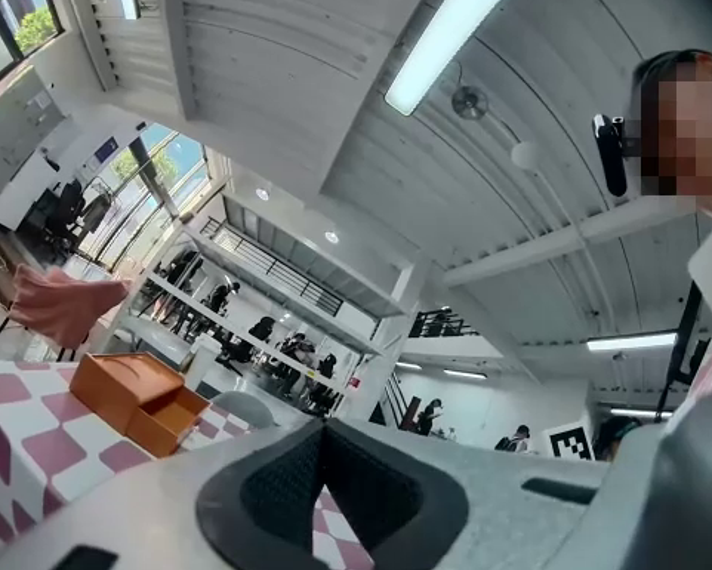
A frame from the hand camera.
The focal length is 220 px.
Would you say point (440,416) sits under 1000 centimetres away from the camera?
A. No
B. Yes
B. Yes
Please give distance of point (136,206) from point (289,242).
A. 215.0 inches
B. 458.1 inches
A. 215.0 inches
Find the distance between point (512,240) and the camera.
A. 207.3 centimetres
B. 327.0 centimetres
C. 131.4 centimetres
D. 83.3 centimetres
A. 207.3 centimetres
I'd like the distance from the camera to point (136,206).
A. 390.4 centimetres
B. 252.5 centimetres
A. 390.4 centimetres
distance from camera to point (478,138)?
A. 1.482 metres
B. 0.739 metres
A. 1.482 metres
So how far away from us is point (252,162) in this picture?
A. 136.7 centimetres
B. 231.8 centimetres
B. 231.8 centimetres
